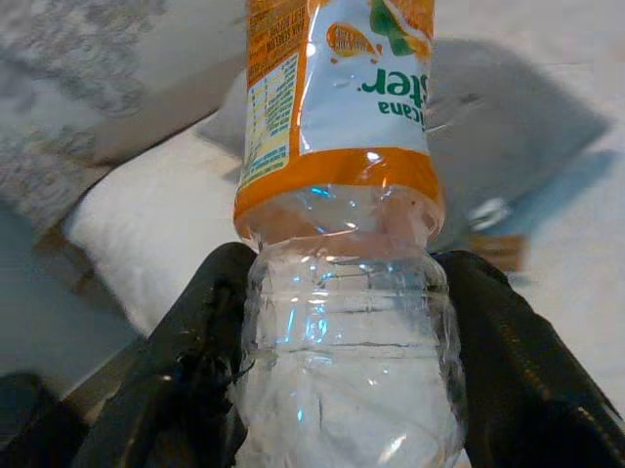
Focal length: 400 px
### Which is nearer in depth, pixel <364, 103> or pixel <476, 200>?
pixel <364, 103>

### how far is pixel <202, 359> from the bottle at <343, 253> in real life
30 millimetres

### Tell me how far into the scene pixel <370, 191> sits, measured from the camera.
76 millimetres

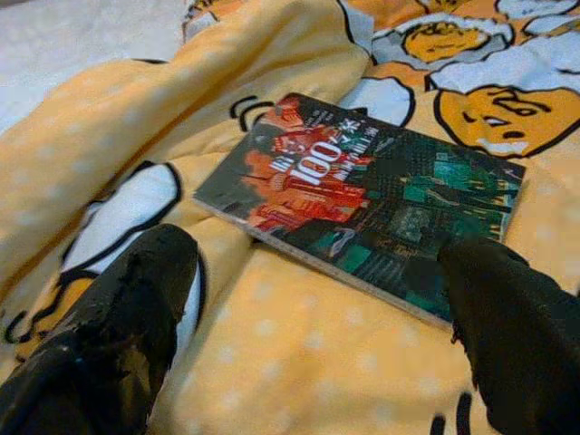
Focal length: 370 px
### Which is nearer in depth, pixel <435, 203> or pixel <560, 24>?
pixel <435, 203>

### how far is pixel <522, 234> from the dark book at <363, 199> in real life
101 millimetres

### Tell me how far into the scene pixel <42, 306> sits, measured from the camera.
255 millimetres

